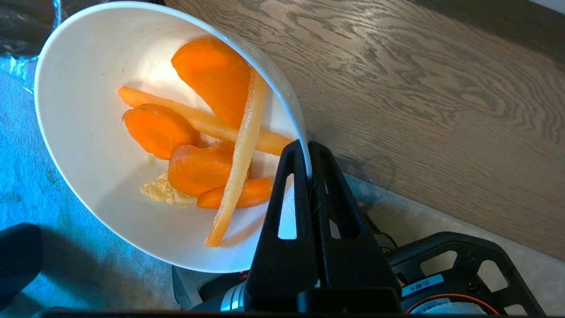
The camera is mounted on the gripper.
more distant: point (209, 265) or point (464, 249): point (464, 249)
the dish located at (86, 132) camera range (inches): 5.5
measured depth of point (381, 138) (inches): 28.4
